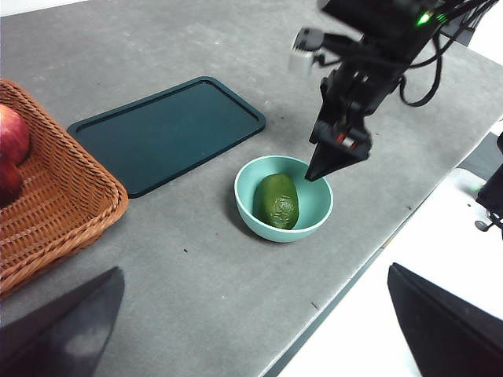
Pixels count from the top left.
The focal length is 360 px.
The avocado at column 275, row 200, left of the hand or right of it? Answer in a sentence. Measured against the claw, the avocado at column 275, row 200 lies right.
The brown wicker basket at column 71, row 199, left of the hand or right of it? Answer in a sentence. Measured against the claw, the brown wicker basket at column 71, row 199 lies left.
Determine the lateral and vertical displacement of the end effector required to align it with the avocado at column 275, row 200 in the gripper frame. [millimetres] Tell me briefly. Move 21mm right and 94mm down.
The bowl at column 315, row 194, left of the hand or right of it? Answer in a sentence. Measured against the claw, the bowl at column 315, row 194 lies right.
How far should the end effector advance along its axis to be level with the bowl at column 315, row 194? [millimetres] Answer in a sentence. To be level with the bowl at column 315, row 194, the gripper must still advance 326mm.
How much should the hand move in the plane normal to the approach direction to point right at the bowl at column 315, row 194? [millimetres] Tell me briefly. Shift 75mm right and 98mm down.
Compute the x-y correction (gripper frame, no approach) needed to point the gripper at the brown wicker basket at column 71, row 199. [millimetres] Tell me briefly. You'd move 223mm left and 91mm down.
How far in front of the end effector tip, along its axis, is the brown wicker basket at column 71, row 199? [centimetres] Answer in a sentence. The forward offset of the brown wicker basket at column 71, row 199 from the gripper's fingertips along the gripper's pointing direction is 29.1cm.
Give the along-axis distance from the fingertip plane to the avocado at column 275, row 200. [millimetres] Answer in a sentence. In the pointing direction, the distance still to close between the jaws and the avocado at column 275, row 200 is 296mm.
